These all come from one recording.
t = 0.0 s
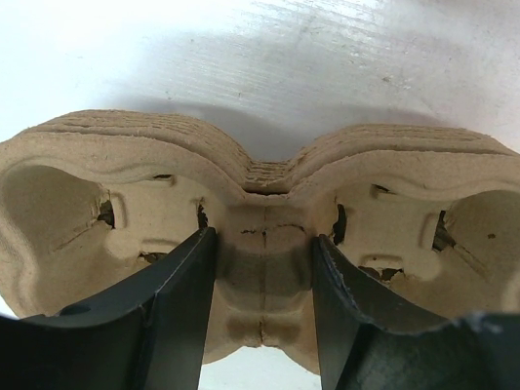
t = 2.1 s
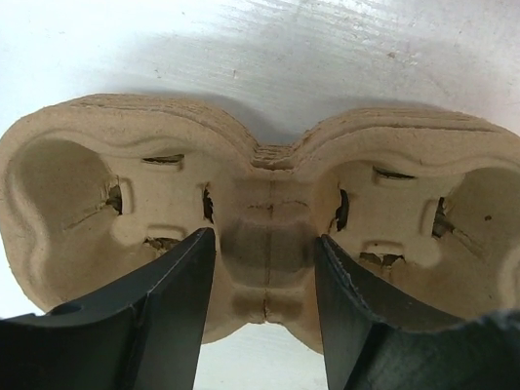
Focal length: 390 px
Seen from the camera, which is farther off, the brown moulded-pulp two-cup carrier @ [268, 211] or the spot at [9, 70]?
The farther one is the spot at [9, 70].
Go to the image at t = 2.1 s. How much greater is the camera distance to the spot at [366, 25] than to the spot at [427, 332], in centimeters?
13.3 cm behind.
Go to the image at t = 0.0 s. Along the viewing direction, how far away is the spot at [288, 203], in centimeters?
About 13.2 cm.
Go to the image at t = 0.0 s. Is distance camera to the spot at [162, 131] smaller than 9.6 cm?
no
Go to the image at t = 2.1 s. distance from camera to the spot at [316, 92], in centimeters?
Around 18.8 cm.
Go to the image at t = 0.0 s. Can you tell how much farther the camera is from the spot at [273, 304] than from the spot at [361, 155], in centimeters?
2.3 cm behind.
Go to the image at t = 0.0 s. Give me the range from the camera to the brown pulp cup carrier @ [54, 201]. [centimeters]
Somewhere near 16.0 cm.
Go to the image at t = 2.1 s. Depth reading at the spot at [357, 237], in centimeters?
Looks like 18.1 cm.
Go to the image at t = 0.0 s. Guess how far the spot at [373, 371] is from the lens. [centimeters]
About 5.1 cm.
